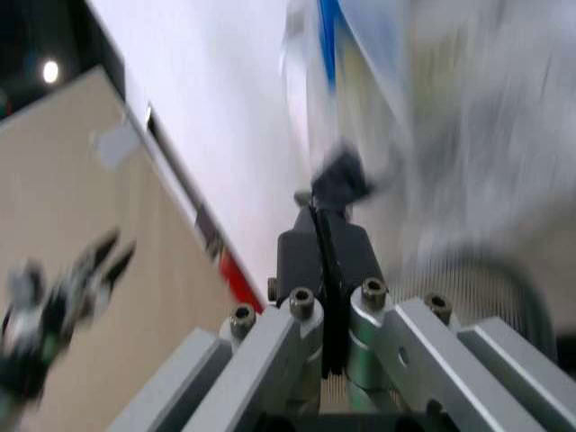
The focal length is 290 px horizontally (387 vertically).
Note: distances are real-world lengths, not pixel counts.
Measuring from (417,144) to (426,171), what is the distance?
0.091 ft

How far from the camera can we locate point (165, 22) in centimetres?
71.4

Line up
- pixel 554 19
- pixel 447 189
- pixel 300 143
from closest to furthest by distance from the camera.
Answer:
pixel 554 19 < pixel 447 189 < pixel 300 143

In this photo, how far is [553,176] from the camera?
273mm

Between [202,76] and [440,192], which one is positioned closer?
[440,192]

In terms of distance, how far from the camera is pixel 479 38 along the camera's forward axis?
0.297m

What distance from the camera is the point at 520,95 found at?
28.7 centimetres

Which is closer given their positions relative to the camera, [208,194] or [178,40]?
[178,40]

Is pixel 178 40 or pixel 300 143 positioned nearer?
pixel 300 143

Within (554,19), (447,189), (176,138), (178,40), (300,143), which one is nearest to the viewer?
(554,19)

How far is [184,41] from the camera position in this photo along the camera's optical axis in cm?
69.6

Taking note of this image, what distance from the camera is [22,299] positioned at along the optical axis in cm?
38.1

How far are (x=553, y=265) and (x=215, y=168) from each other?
733mm

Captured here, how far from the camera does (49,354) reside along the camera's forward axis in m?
0.371

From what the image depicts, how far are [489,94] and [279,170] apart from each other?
0.406m

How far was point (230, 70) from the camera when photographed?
0.621 meters

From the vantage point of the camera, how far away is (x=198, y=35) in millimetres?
647

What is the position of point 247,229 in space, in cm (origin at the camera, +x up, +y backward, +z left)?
(-2.5, -85.1, 10.2)

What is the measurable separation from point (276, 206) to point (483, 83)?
46.8 cm

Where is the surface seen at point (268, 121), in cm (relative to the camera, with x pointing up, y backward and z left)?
(15.0, -60.1, 3.0)

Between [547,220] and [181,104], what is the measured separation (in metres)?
0.812

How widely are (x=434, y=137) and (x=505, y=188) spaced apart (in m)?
0.082

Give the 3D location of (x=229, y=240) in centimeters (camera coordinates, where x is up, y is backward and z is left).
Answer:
(-5.5, -96.6, 17.5)
